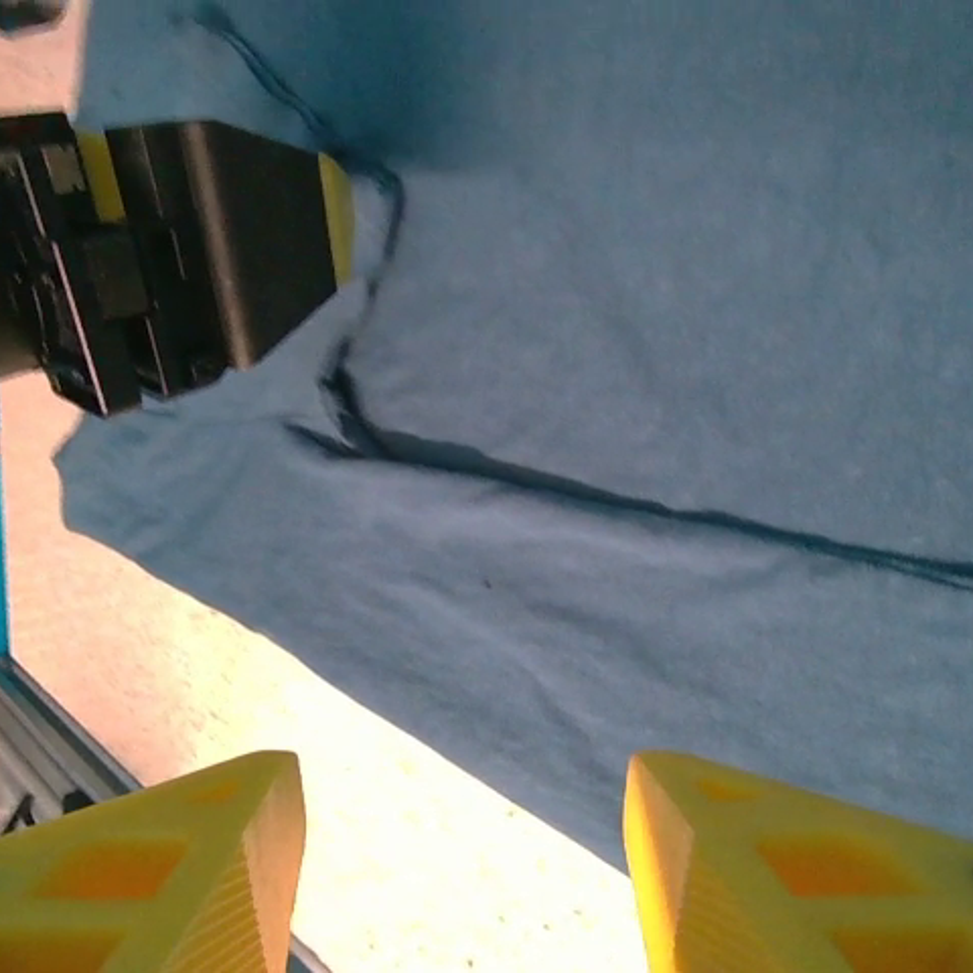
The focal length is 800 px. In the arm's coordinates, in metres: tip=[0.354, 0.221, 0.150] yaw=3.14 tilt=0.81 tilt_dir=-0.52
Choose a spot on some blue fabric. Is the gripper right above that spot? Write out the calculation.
Blue fabric: at (746, 258)
Where the gripper would land: (842, 593)
Gap right in the image ≈ -0.024 m
Gap up in the image ≈ 0.083 m
Image right, in the arm's axes = (cos(yaw), sin(yaw)) = (cos(3.14), sin(3.14)) = (-1.000, 0.002)
Image up, in the arm's axes = (-sin(yaw), cos(yaw)) = (-0.002, -1.000)
Move = gap right · image right + gap up · image up = -0.024 · (-1.000, 0.002) + 0.083 · (-0.002, -1.000) = (0.024, -0.083) m
Goal = tip + move = (0.354, 0.221) + (0.024, -0.083) = (0.378, 0.138) m
Distance to move = √(0.024² + (-0.083)²) = 0.086 m
Lined up (within 0.02 m)? 0.086 ≥ 0.02, so no
